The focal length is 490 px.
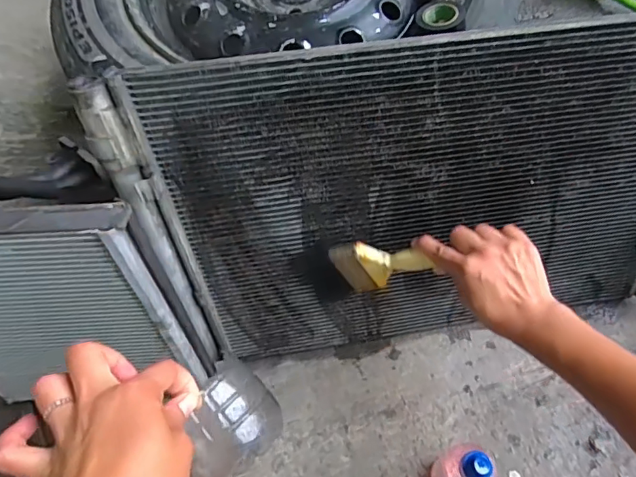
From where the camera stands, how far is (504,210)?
20.45 inches

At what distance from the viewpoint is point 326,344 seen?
0.642m

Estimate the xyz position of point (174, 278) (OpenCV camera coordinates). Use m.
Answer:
(-0.150, 0.043, 0.554)

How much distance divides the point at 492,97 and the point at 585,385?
0.866 feet

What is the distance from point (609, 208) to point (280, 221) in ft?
1.243

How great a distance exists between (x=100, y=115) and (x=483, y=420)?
0.526 m

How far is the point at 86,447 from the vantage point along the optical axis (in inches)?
10.90

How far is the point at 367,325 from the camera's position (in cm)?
63.0

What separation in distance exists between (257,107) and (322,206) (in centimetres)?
12.2

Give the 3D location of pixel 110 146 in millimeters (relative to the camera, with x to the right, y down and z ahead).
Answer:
(-175, -80, 451)

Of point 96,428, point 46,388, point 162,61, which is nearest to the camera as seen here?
point 96,428

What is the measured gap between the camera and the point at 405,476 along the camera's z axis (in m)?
0.569

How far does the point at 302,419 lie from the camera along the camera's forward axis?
613 mm

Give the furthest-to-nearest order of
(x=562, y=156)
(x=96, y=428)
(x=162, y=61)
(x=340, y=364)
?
(x=340, y=364) > (x=162, y=61) > (x=562, y=156) > (x=96, y=428)

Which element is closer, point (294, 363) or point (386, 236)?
point (386, 236)

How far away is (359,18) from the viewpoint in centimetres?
56.1

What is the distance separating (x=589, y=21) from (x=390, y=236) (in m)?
0.284

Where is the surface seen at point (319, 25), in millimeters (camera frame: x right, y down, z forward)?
(5, -242, 554)

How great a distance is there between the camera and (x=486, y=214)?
52.0 cm

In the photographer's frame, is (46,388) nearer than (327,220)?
Yes

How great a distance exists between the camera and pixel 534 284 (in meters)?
0.416

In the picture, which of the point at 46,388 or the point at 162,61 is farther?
the point at 162,61

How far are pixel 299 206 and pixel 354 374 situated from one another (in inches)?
9.84
